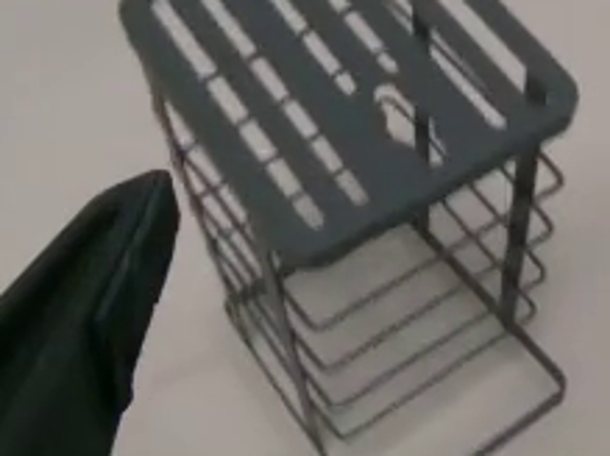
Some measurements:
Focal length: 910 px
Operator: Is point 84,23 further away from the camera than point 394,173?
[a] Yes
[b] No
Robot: [a] Yes
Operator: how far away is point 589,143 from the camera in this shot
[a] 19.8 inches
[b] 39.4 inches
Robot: [a] 19.8 inches
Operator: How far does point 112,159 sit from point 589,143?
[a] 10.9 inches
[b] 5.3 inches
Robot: [a] 10.9 inches
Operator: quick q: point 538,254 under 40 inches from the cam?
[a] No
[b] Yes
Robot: [b] Yes
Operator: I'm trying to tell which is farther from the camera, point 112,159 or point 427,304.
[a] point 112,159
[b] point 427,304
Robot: [a] point 112,159
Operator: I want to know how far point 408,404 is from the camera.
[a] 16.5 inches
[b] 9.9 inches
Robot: [a] 16.5 inches
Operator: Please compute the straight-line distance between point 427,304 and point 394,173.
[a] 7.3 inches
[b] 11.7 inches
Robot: [a] 7.3 inches
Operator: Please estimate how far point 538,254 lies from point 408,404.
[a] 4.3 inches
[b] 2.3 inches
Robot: [a] 4.3 inches
